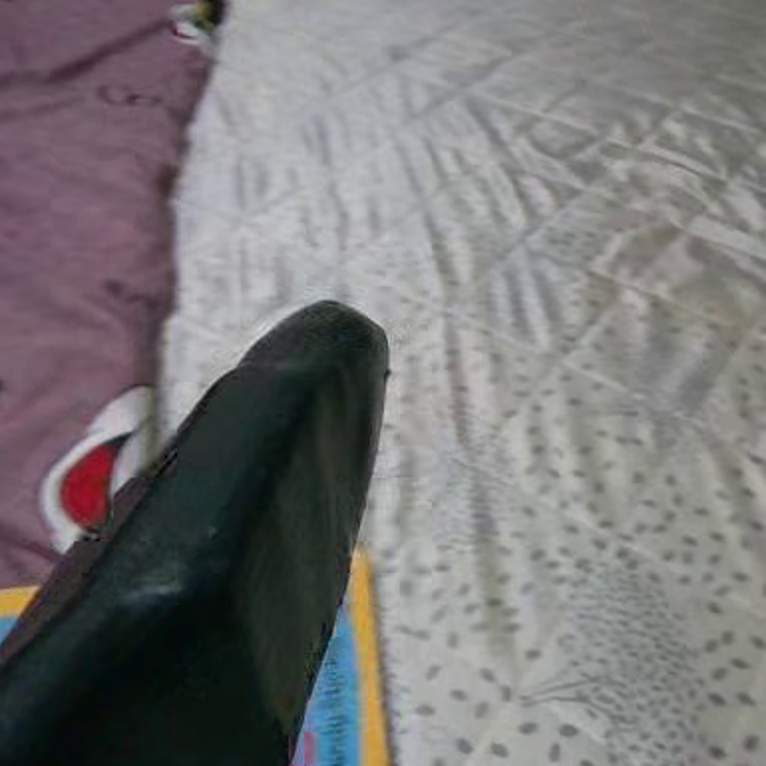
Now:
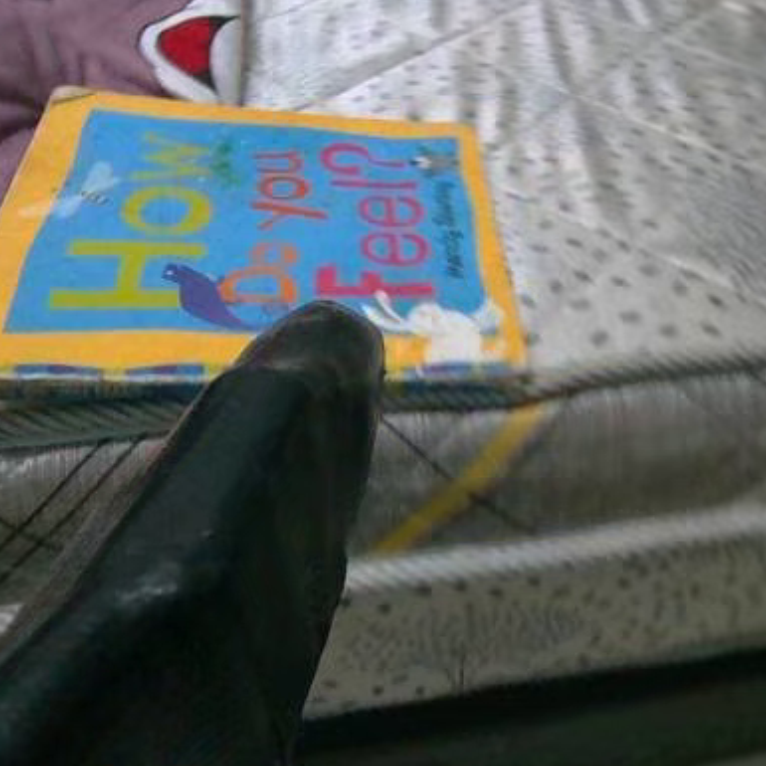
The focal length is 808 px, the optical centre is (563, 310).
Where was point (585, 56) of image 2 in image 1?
[484, 403]
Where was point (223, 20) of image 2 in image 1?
[125, 438]
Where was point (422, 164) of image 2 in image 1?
hidden
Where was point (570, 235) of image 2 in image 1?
[455, 685]
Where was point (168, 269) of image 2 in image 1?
out of view
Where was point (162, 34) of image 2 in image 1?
[62, 480]
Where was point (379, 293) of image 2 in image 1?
out of view
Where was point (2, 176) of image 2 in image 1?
out of view
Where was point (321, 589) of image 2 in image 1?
on the gripper
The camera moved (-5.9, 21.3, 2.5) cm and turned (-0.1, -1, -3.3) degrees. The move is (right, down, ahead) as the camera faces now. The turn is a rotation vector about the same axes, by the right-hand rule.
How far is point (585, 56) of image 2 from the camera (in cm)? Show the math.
Match in image 1: (484, 403)
Lens distortion: small
Without the rotation = (484, 403) rotated by (0.1, 1, 3.3) degrees = (493, 397)
Shift in y = 397 - 56 = 341 px
Pixels from centre = 397 - 310 = 87 px
Depth = (focal length * move down - pixels from centre * move ahead) / shift = (808 * 21.3 - 87 * 2.5) / 341 = (17210.4 - 217.5) / 341 = 16992.9 / 341 = 49.8 cm
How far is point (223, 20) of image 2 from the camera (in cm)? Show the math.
Match in image 1: (125, 438)
Lens distortion: small
Without the rotation = (125, 438) rotated by (0.1, 1, 3.3) degrees = (137, 411)
Shift in y = 411 - 20 = 391 px
Pixels from centre = 411 - 310 = 101 px
Depth = (focal length * move down - pixels from centre * move ahead) / shift = (808 * 21.3 - 101 * 2.5) / 391 = (17210.4 - 252.5) / 391 = 16957.9 / 391 = 43.4 cm
